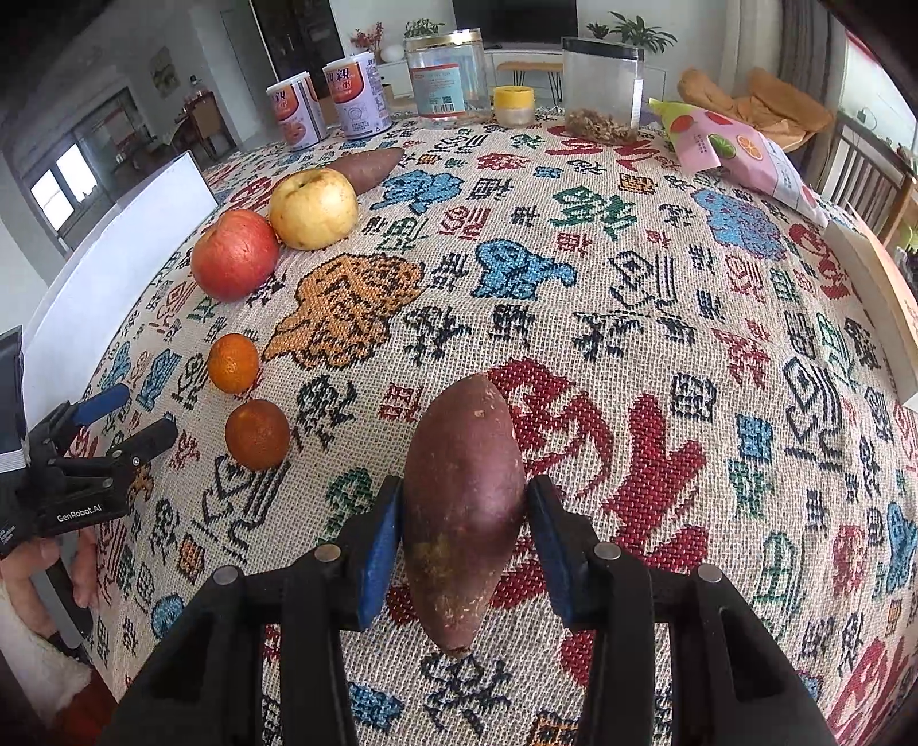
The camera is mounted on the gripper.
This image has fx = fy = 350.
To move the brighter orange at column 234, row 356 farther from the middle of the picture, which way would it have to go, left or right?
left
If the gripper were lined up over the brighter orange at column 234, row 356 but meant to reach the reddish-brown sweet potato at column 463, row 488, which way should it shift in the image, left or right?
right
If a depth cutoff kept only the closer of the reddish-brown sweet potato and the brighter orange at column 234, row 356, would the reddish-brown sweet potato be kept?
yes
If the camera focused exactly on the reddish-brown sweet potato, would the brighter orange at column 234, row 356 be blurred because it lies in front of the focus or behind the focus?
behind the focus
